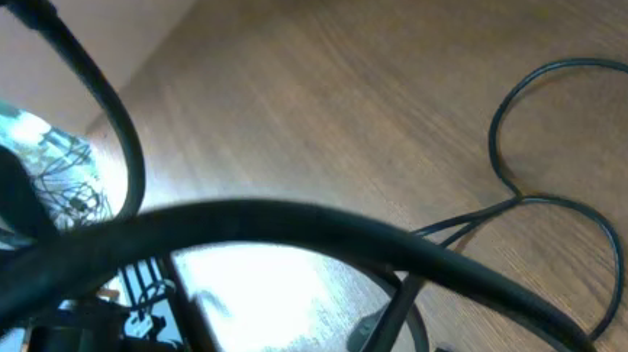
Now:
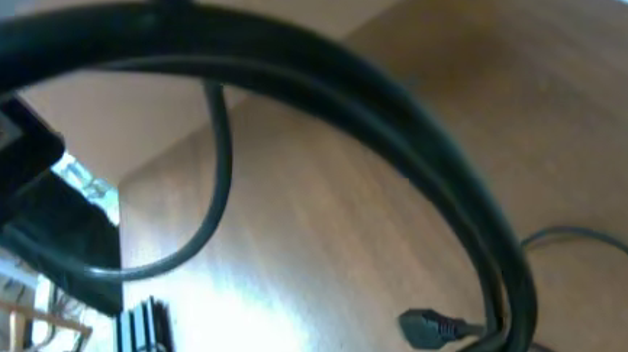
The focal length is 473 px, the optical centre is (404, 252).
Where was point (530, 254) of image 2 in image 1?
[523, 100]
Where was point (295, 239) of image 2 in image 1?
[274, 144]
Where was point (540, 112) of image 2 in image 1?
out of view
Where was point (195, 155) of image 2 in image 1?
[153, 81]
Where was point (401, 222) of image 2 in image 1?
[379, 99]
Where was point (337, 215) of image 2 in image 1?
[311, 108]
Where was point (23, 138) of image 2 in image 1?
moved
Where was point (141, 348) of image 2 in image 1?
[149, 286]
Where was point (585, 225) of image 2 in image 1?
[579, 54]
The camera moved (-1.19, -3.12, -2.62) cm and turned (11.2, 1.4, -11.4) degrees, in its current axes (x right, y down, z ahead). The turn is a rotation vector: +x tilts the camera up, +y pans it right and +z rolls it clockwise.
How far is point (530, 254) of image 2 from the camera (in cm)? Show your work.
In image 1: (523, 100)
Lens distortion: small
Without the rotation = (523, 100) rotated by (-11.2, -1.4, 11.4) degrees = (524, 221)
Parallax in y = 221 - 254 = -33 px
Pixels from centre = 221 - 252 = -31 px
Depth = (focal length × move down - pixels from centre × move ahead) / parallax = (473 × (-3.12) - (-31) × (-2.62)) / (-33) = (-1475.76 - 81.22) / (-33) = -1556.98 / (-33) = 47.2 cm
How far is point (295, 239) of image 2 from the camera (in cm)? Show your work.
In image 1: (274, 144)
Lens distortion: small
Without the rotation = (274, 144) rotated by (-11.2, -1.4, 11.4) degrees = (280, 213)
Parallax in y = 213 - 239 = -26 px
Pixels from centre = 213 - 252 = -39 px
Depth = (focal length × move down - pixels from centre × move ahead) / parallax = (473 × (-3.12) - (-39) × (-2.62)) / (-26) = (-1475.76 - 102.18) / (-26) = -1577.94 / (-26) = 60.7 cm
